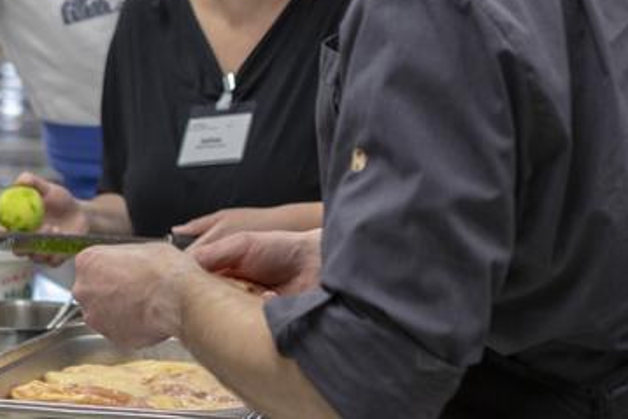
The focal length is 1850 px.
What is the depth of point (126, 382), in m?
2.02
